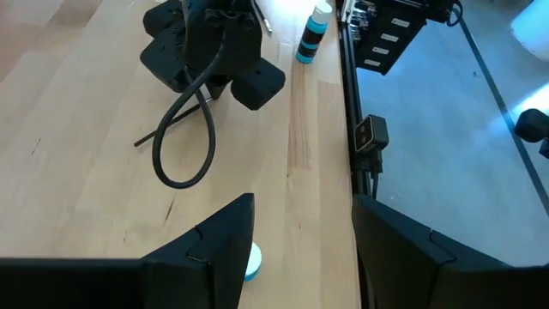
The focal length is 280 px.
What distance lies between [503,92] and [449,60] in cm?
47.3

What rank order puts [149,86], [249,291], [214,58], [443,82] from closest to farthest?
1. [214,58]
2. [249,291]
3. [149,86]
4. [443,82]

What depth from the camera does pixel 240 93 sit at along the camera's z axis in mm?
325

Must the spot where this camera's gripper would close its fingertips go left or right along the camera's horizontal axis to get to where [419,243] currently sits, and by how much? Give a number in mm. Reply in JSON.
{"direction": "right", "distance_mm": 24}

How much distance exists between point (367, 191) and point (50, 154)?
0.400m

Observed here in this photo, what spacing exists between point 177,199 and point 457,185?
165.8cm

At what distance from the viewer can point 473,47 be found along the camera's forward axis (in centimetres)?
235.7

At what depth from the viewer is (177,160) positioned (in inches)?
13.85

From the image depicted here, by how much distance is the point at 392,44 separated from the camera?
723mm

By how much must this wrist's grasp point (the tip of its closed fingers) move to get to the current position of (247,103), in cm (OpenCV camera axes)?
(-4.5, -8.2, 21.7)

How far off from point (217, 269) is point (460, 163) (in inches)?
75.27

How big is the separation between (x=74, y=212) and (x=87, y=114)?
5.13 inches

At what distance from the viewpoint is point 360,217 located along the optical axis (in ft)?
0.316

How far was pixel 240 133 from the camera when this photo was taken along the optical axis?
0.393 metres

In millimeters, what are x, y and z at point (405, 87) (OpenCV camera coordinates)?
(862, -472, 1859)

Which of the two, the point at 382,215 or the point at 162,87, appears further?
the point at 162,87

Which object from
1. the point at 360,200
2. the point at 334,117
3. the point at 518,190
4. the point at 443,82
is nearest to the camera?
the point at 360,200

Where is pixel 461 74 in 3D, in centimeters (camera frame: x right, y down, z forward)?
(141.9, -63.7, 211.1)

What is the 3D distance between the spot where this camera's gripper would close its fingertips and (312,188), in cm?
27.1

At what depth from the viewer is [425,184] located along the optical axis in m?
1.488

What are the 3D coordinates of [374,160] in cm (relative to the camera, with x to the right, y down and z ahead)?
(13.3, 0.5, 38.0)

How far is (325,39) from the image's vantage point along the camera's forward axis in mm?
547

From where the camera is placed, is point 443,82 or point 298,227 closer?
point 298,227

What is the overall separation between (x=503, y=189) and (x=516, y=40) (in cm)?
188.8

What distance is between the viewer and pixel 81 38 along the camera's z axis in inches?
16.12

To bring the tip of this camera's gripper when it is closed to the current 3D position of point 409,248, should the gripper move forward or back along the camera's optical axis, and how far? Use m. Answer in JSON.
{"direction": "back", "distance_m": 0.042}
